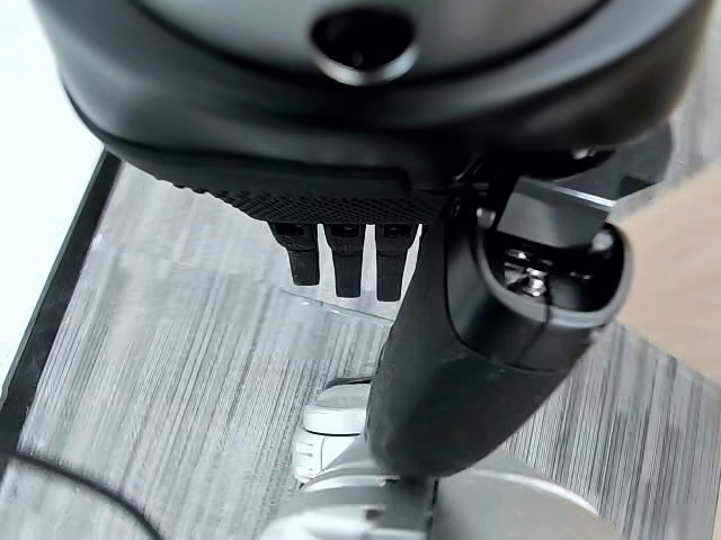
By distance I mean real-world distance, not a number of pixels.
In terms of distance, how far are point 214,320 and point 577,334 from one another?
579 mm

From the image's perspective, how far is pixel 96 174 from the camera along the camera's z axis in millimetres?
589

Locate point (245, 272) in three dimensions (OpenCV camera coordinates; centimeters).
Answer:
(-21.9, -1.7, 56.8)

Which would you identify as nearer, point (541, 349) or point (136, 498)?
point (541, 349)

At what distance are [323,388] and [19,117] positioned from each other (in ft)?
2.283

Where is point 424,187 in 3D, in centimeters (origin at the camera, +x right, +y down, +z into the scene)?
(0.9, -1.8, 6.3)

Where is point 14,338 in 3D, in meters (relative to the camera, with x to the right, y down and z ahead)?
(-0.575, 0.087, 0.534)

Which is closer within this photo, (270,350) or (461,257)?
(461,257)

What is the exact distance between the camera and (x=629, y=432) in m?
0.544

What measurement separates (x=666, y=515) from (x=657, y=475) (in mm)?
61

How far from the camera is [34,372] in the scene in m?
0.532

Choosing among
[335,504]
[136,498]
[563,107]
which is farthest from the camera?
[136,498]

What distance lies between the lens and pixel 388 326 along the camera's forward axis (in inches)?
22.17

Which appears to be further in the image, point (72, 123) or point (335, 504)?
point (72, 123)

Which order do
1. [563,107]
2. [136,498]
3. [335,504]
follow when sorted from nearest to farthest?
[563,107], [335,504], [136,498]

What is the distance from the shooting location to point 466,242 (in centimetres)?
6.5

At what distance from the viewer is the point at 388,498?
0.117 meters

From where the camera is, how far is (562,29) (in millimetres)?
43

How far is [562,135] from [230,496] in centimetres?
62.7

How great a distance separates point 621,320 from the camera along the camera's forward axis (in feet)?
1.779

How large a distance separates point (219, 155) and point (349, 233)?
0.230 ft

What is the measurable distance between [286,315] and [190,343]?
0.157 metres

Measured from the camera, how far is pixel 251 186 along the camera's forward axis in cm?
6.4
